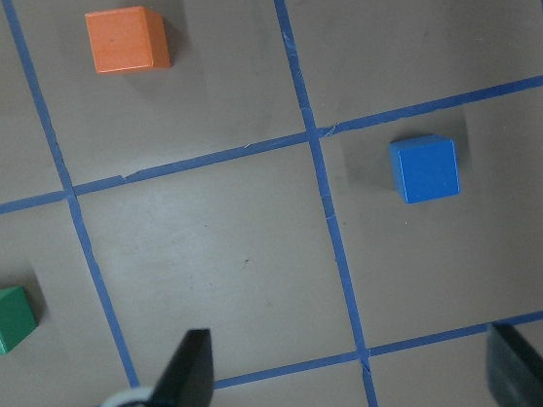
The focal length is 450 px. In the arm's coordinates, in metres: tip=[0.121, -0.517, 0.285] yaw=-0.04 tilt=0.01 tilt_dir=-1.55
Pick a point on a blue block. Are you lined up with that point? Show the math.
Blue block: at (424, 166)
Spot straight below the gripper: (325, 195)
Offset right in the image ~ 0.085 m
Offset up in the image ~ 0.032 m
Image right, in the arm's axes = (cos(yaw), sin(yaw)) = (cos(-0.04), sin(-0.04)) = (0.999, -0.040)
Image up, in the arm's axes = (-sin(yaw), cos(yaw)) = (0.040, 0.999)
Move = offset right * image right + offset up * image up = 0.085 * (0.999, -0.040) + 0.032 * (0.040, 0.999) = (0.086, 0.029) m
New position = tip + move = (0.121, -0.517) + (0.086, 0.029) = (0.207, -0.488) m
Distance to move = sqrt(0.086**2 + 0.029**2) = 0.091 m
Lined up (within 0.02 m)? 0.091 >= 0.02, so no
